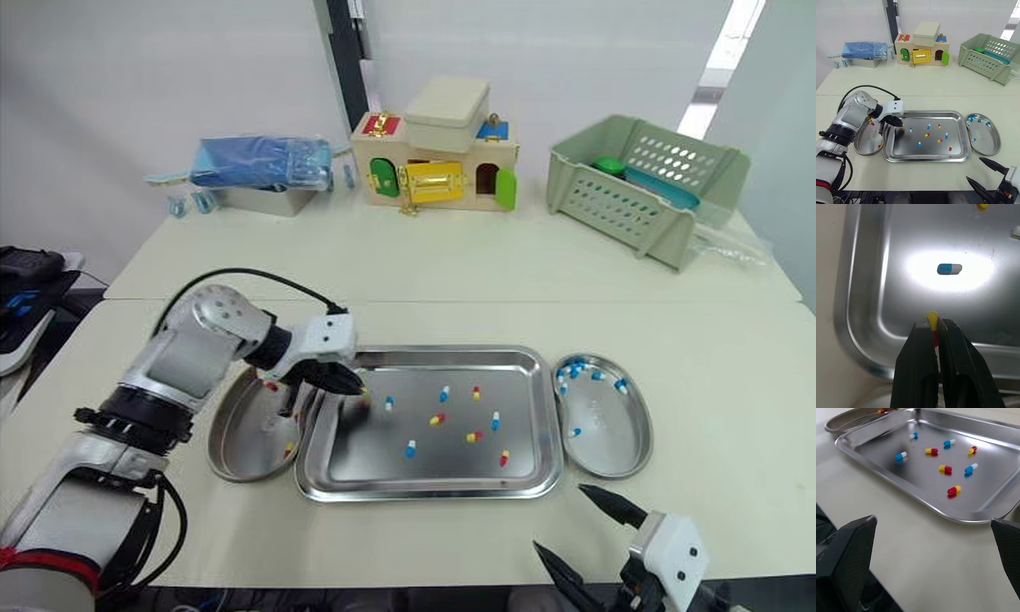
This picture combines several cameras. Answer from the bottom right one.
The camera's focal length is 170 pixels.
Checking the steel tray @ (1002, 467) against the counter @ (925, 561), the one with less depth is the counter.
Relative to the camera, the surface at (944, 430) is deeper than the surface at (982, 498) by 13 cm.
Straight-line distance, the steel tray @ (1002, 467) to the surface at (979, 423): 11 cm.
Along the camera's viewing axis, the surface at (1008, 557) is 8 cm out.
Weighing the surface at (1017, 568) against the surface at (921, 440) for camera distance, the nearer is the surface at (1017, 568).
